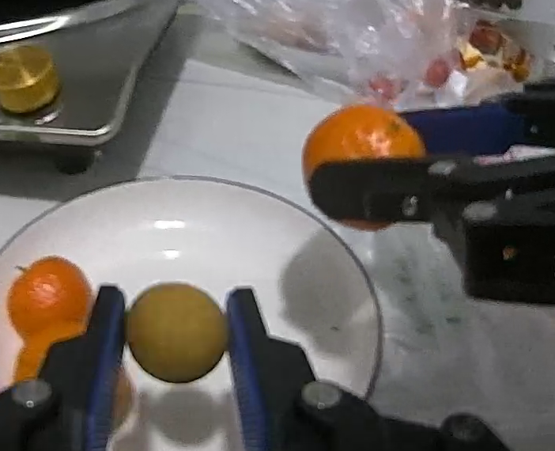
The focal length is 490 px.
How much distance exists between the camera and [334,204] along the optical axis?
0.15m

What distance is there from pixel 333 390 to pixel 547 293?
4.6cm

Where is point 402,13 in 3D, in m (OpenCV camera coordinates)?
(0.117, -0.180, 0.387)

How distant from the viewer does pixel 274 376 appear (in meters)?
0.09

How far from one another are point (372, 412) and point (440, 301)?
18.7 centimetres

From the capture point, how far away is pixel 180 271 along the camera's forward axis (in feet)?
0.80

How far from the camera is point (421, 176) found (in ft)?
0.40

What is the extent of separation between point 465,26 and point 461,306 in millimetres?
411

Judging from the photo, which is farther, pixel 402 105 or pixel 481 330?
pixel 402 105

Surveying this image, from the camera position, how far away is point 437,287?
0.26m

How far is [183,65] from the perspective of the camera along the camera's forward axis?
46.2 centimetres

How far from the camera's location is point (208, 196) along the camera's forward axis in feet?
0.85

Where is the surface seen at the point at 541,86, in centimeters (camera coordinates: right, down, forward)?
(10.1, -4.7, 15.6)

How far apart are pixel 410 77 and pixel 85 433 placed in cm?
40.9

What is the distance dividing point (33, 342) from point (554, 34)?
561 mm

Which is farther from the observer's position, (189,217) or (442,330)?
(189,217)

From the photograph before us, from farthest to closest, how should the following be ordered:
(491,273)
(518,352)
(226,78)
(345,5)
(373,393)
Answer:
(226,78) → (345,5) → (518,352) → (373,393) → (491,273)

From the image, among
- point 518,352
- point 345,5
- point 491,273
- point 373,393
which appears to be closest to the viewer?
point 491,273

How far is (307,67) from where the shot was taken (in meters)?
0.42

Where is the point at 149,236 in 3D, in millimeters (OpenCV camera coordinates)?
(-68, 6, 252)

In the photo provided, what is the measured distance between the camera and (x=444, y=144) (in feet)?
0.56

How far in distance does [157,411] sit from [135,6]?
12.18 inches

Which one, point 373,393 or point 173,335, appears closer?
point 173,335
